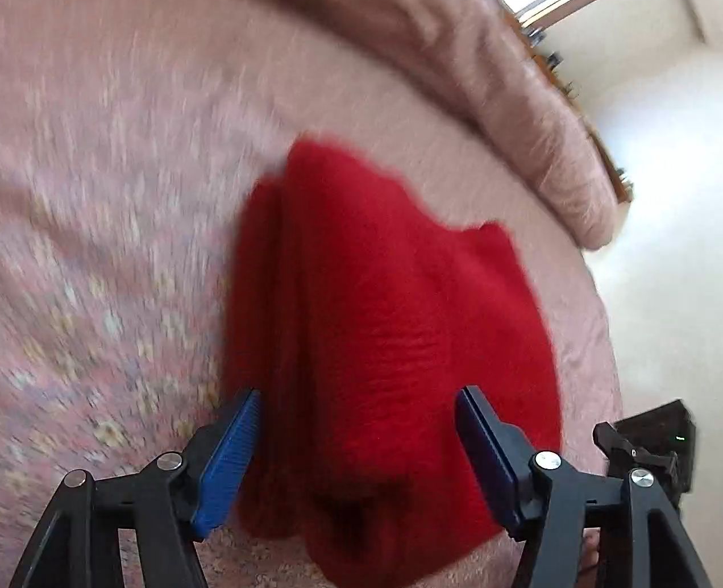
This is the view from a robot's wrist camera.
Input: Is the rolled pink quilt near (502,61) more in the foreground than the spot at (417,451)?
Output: no
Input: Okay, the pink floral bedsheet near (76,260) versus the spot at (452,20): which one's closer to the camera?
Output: the pink floral bedsheet near (76,260)
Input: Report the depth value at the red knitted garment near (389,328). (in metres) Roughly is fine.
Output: 0.13m
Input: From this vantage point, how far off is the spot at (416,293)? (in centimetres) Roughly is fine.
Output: 14cm
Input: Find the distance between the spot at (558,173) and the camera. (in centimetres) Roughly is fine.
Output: 65cm
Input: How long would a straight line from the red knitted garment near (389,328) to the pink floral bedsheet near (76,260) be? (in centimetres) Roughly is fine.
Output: 14cm
